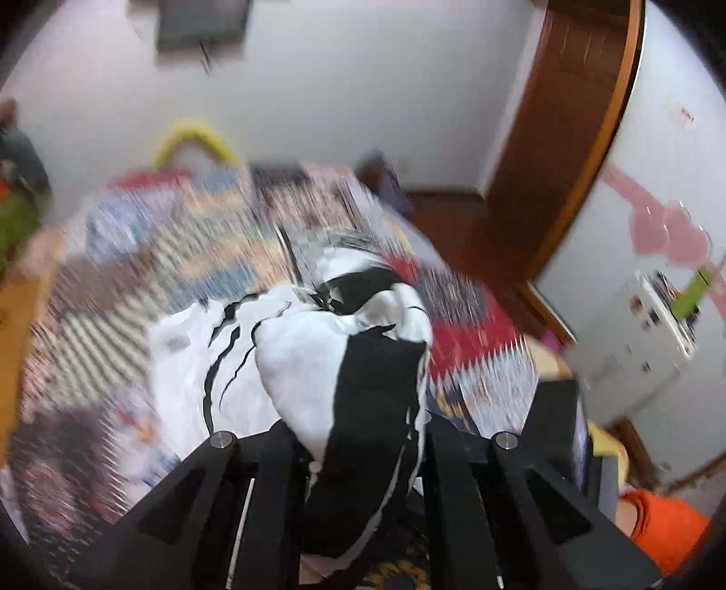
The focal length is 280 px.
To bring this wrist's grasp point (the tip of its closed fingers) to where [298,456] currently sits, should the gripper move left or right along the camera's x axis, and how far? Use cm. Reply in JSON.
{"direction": "left", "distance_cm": 1.8}

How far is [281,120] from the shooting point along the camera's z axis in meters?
1.15

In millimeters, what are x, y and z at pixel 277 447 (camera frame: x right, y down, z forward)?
(-25, 44, 68)

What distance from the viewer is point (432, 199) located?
1.97 meters

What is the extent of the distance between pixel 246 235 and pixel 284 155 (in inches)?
44.33

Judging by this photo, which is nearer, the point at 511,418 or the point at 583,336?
the point at 511,418

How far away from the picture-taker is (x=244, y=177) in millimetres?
570

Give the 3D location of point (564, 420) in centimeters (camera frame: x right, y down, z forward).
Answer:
(10.2, 6.5, 10.3)

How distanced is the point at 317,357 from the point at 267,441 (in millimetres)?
31

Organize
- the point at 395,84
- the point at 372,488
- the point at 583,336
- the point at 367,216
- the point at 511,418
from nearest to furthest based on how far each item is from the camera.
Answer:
the point at 372,488, the point at 511,418, the point at 367,216, the point at 583,336, the point at 395,84

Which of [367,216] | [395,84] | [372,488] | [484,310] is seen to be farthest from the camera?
[395,84]

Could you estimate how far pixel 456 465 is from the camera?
0.201ft

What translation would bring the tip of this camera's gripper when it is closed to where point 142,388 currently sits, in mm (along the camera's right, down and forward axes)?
(-225, 63, 74)

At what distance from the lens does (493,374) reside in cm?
30.2

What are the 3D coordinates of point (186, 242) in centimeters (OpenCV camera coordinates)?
(-31.3, -8.9, 41.5)

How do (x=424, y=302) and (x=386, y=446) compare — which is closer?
(x=386, y=446)

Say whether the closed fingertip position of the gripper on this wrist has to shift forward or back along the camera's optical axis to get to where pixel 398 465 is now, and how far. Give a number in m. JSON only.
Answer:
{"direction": "back", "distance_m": 0.066}

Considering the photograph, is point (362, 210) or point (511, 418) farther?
point (362, 210)

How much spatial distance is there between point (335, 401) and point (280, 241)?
349 mm

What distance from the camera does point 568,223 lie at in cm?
101.4

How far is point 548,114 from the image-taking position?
1.30m

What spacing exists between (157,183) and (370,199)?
0.54 metres

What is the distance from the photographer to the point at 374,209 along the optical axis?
0.63m

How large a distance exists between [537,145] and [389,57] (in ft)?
3.86

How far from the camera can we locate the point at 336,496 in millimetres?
59

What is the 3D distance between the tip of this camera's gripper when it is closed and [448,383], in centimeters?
19.9

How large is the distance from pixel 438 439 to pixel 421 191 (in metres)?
2.08
